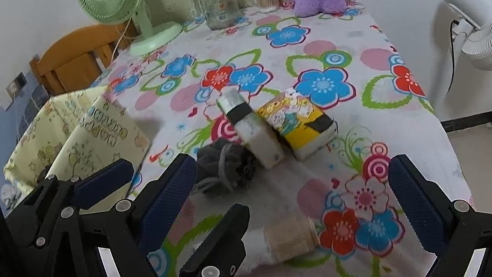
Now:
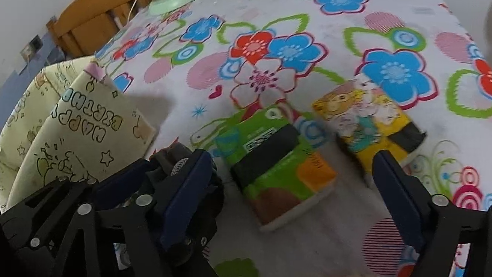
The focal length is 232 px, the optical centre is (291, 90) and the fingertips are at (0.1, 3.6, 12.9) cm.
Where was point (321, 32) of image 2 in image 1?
[269, 62]
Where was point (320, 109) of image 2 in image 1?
[261, 112]
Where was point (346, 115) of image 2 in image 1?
[277, 114]
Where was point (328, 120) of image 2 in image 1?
[266, 118]
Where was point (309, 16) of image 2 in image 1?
[261, 50]
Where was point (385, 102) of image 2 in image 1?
[305, 103]
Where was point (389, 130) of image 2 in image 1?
[306, 120]
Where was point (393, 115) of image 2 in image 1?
[310, 111]
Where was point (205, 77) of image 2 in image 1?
[184, 102]
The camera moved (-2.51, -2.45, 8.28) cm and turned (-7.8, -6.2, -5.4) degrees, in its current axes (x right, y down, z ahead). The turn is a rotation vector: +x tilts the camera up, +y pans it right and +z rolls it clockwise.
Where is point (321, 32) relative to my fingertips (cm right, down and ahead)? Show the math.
In image 1: (269, 62)
Lens distortion: small
With the camera's turn undone = (269, 62) rotated by (7.8, 6.2, 5.4) degrees = (298, 29)
Shift in x = 298 - 321 = -23 px
Pixels from centre = 298 - 291 = 7 px
Depth = (focal length * move right - pixels from centre * move ahead) / shift = (232 * (-2.51) - 7 * 8.28) / (-23) = (-582.32 - 57.96) / (-23) = -640.28 / (-23) = 27.8 cm
Right of the camera ≈ 3.7 cm
Down from the camera ≈ -7.1 cm
From the fingertips = (right, down, depth) - fingertips = (3.7, -7.1, 27.8) - (0.1, 3.6, 12.9) = (3.6, -10.7, 14.9) cm
Between the fingers? no
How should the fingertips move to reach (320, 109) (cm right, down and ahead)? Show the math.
In image 1: (261, 112)
Lens distortion: small
With the camera's turn undone = (261, 112) rotated by (7.8, 6.2, 5.4) degrees = (286, 79)
Shift in x = 286 - 320 = -34 px
Pixels from centre = 286 - 291 = -5 px
Depth = (focal length * move right - pixels from centre * move ahead) / shift = (232 * (-2.51) - (-5) * 8.28) / (-34) = (-582.32 - (-41.4)) / (-34) = -540.92 / (-34) = 15.9 cm
Right of the camera = (x - centre x) * depth / focal length = (320 - 291) * 15.9 / 232 = 2.0 cm
Down from the camera = (y - centre y) * depth / focal length = (109 - 90) * 15.9 / 232 = 1.3 cm
From the fingertips = (right, down, depth) - fingertips = (2.0, 1.3, 15.9) - (0.1, 3.6, 12.9) = (1.9, -2.3, 3.0) cm
Between the fingers? no
